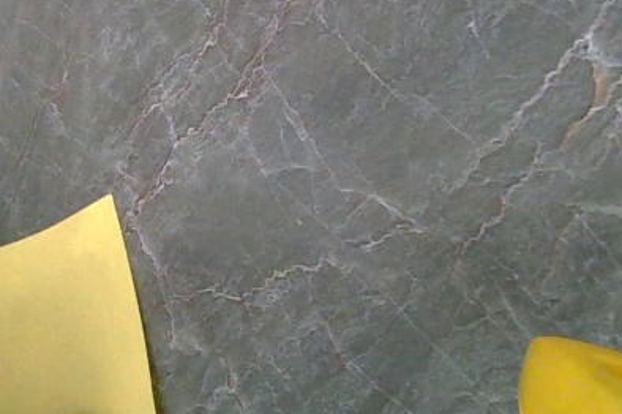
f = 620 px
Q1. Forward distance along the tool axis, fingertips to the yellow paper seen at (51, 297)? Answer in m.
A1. Estimated 0.107 m.

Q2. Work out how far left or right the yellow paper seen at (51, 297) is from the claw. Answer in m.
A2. Around 0.076 m to the left.

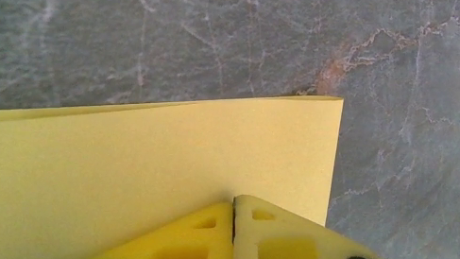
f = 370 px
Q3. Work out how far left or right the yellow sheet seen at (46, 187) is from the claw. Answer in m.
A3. Around 0.033 m to the left.

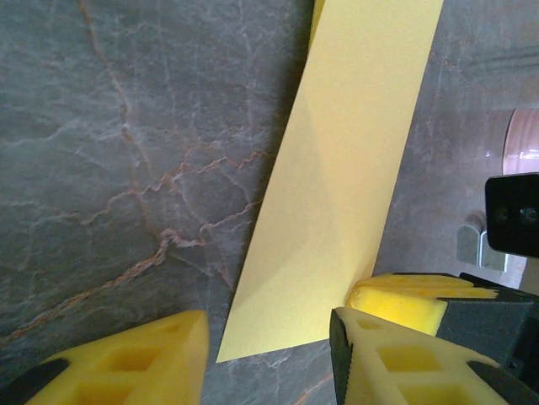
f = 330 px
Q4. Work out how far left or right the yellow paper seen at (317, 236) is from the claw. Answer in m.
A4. Around 0.019 m to the right.

